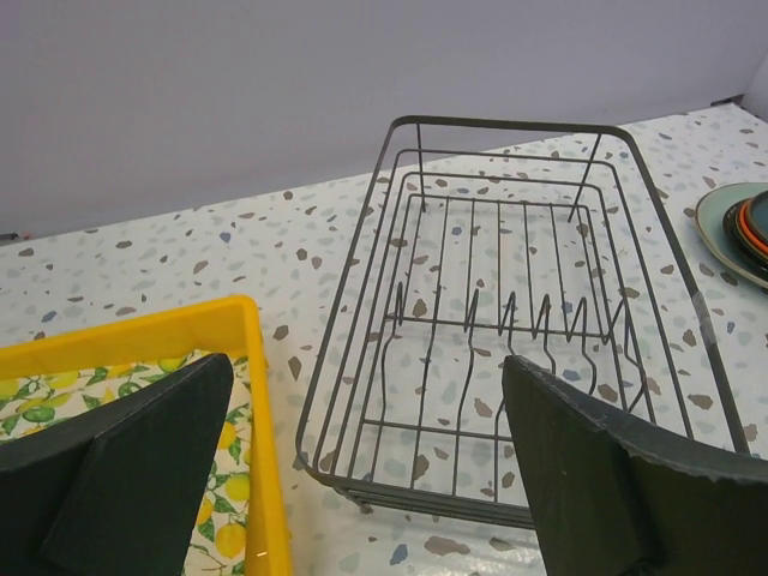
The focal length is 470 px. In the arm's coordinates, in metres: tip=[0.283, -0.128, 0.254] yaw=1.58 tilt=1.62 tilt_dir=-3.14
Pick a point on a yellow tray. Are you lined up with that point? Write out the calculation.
Yellow tray: pixel (222, 324)
Going straight down, the gripper lands at: (394, 573)
Error right in the picture ≈ -0.148 m
Error up in the picture ≈ 0.187 m
Picture right, in the arm's axes = (cos(yaw), sin(yaw)) = (cos(1.58), sin(1.58)) = (-0.009, 1.000)
Picture up, in the arm's axes = (-sin(yaw), cos(yaw)) = (-1.000, -0.009)
Move = error right × picture right + error up × picture up = -0.148 × (-0.009, 1.000) + 0.187 × (-1.000, -0.009) = (-0.186, -0.150) m
Goal = tip + move = (0.283, -0.128) + (-0.186, -0.150) = (0.097, -0.278) m
Distance to move = √((-0.186)² + (-0.150)²) = 0.239 m
Lined up (within 0.02 m)? 0.239 ≥ 0.02, so no
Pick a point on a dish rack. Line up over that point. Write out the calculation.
Dish rack: pixel (537, 251)
Going straight down, the gripper lands at: (394, 573)
Error right in the picture ≈ 0.167 m
Error up in the picture ≈ 0.315 m
Picture right, in the arm's axes = (cos(yaw), sin(yaw)) = (cos(1.58), sin(1.58)) = (-0.009, 1.000)
Picture up, in the arm's axes = (-sin(yaw), cos(yaw)) = (-1.000, -0.009)
Move = error right × picture right + error up × picture up = 0.167 × (-0.009, 1.000) + 0.315 × (-1.000, -0.009) = (-0.317, 0.164) m
Goal = tip + move = (0.283, -0.128) + (-0.317, 0.164) = (-0.034, 0.036) m
Distance to move = √((-0.317)² + 0.164²) = 0.357 m
Lined up to begin with (within 0.02 m)? 0.357 ≥ 0.02, so no
